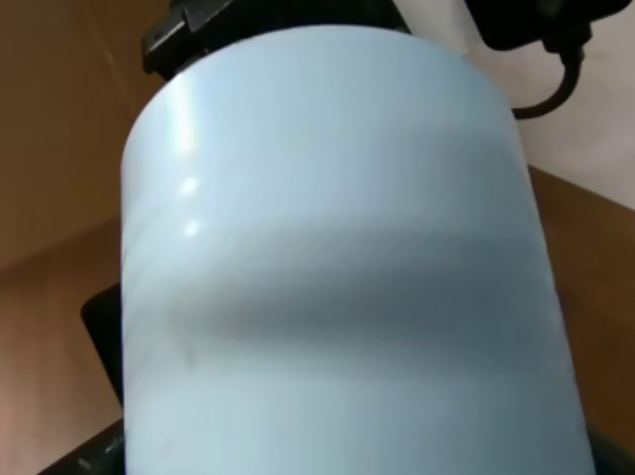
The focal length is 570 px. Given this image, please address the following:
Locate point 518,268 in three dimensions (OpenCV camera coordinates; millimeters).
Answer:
(29, 4, 79)

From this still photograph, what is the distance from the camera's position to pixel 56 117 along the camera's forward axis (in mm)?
839

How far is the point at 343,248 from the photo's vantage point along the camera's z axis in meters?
0.070

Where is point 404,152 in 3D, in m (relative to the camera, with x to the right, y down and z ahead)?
(0.012, -0.011, 0.077)

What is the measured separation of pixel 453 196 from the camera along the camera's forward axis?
0.252ft

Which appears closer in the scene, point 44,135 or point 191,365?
point 191,365

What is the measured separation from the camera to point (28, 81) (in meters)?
0.803

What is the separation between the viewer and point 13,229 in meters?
0.904

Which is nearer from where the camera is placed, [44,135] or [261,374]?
[261,374]

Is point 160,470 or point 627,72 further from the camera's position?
point 627,72

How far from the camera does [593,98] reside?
602 mm

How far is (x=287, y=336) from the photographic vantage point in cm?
6.9

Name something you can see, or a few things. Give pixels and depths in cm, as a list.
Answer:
- cup (348,311): 6.9 cm

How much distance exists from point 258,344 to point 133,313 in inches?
0.95

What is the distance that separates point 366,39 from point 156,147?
0.117ft

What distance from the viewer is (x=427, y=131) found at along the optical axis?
0.261 ft

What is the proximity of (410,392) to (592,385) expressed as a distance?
0.464 meters

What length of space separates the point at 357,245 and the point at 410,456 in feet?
0.083
